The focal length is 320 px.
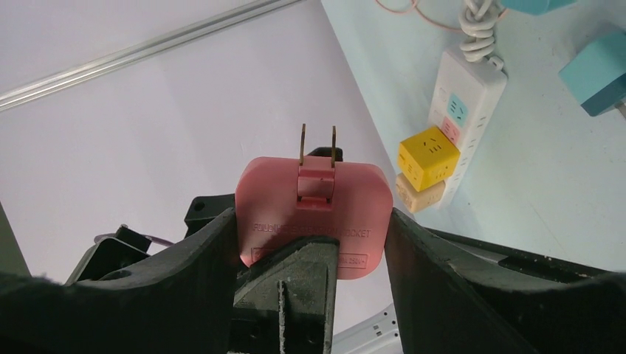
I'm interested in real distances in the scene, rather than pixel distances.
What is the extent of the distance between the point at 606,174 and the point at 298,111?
684mm

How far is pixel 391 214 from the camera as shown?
0.134m

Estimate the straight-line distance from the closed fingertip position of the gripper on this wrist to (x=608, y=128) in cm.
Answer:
27.2

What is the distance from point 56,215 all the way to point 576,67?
40.83 inches

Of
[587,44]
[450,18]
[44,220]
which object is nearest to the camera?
[587,44]

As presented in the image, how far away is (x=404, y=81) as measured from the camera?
0.560m

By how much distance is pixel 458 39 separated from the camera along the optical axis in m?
0.385

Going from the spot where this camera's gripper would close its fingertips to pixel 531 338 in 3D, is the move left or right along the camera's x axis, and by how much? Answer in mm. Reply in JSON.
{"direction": "right", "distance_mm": 37}

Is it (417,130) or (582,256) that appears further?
(417,130)

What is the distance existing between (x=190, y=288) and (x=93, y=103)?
94.7 centimetres

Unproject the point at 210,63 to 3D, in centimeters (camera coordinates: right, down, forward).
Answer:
(-28.4, -30.9, 85.2)

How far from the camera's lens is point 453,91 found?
0.384 meters

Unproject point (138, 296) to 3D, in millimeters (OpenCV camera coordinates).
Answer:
(-32, 21, 57)

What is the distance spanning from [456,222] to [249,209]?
0.545m

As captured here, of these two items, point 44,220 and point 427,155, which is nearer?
point 427,155

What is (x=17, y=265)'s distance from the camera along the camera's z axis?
76.0cm

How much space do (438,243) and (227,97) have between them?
0.834 metres

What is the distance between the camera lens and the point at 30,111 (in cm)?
80.5

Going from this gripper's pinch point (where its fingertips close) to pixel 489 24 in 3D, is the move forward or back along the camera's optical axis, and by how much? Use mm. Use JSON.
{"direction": "forward", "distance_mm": 161}

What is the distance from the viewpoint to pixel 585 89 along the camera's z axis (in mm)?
237

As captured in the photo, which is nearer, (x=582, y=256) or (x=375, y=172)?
(x=375, y=172)

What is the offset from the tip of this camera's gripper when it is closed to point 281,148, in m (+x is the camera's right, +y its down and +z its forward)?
(-0.090, -0.097, 0.704)

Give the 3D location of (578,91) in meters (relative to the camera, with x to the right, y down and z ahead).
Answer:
(0.203, -0.067, 0.242)

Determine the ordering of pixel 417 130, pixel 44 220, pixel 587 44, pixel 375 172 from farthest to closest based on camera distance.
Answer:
pixel 44 220
pixel 417 130
pixel 587 44
pixel 375 172

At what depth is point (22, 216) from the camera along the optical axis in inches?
31.12

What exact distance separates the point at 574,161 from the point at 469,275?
0.314 m

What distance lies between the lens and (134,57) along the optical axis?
2.674ft
